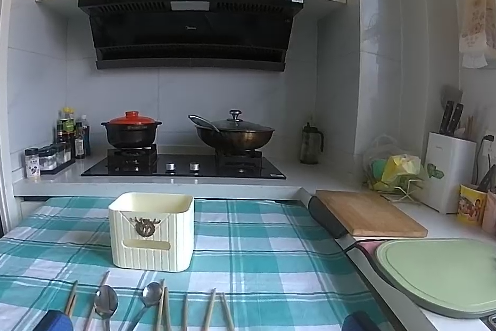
Q: Answer right or left: where is the wooden board at pixel (364,213) relative to the red-lidded pot at pixel (133,131) in the photo?
A: right
Q: Would a robot that picked up the wooden board at pixel (364,213) and carried it to the red-lidded pot at pixel (133,131) need to move it farther from the camera or closer to the camera?
A: farther
Q: Hey, quick question: would the red-lidded pot at pixel (133,131) be too wide for the gripper if the fingers open to 0.09m?
A: yep
Q: Determine whether the red-lidded pot at pixel (133,131) is down or up from the wooden board at pixel (364,213) in the image.
A: up
